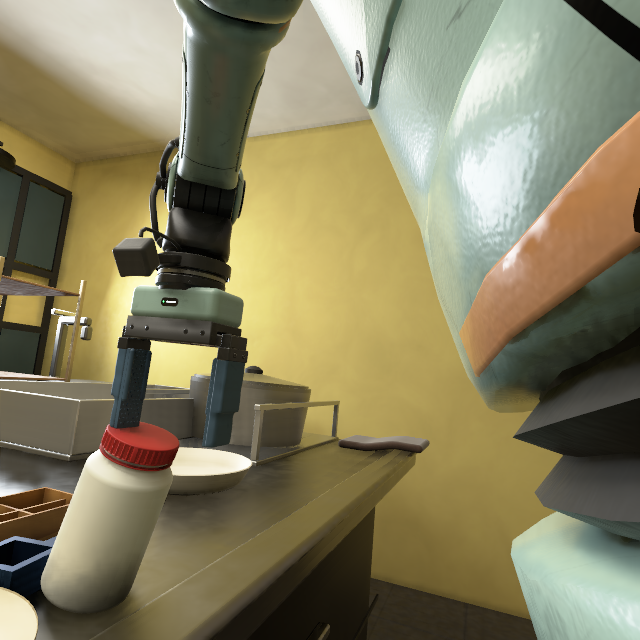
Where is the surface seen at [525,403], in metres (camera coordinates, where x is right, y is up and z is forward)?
(0.021, -0.009, 0.044)

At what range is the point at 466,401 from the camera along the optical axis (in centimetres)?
246.4

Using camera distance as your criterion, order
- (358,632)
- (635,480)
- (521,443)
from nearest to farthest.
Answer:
1. (635,480)
2. (358,632)
3. (521,443)

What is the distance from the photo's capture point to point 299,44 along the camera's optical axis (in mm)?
2377

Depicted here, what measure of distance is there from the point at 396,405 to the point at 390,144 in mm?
2650

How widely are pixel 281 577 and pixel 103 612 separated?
0.663 ft

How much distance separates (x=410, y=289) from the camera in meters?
2.691

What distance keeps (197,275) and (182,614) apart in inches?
11.20

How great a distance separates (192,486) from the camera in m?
0.677

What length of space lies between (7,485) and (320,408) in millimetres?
2169

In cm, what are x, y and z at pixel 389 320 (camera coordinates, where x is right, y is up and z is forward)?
(44.8, -0.3, 270.8)

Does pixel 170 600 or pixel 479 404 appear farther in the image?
pixel 479 404

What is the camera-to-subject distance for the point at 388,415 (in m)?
2.613

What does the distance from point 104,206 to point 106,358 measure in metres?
1.403

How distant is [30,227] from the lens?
3632mm

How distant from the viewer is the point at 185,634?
32.2cm

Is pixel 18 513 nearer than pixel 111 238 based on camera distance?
Yes

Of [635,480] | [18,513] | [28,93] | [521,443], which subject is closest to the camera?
[635,480]

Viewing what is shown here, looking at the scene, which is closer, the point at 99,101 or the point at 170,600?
the point at 170,600

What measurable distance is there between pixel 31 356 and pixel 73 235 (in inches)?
45.52

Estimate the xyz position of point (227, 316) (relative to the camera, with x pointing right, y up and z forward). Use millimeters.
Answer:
(-83, 3, 375)

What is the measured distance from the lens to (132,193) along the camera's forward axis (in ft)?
12.234

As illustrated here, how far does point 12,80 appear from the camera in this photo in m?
2.916
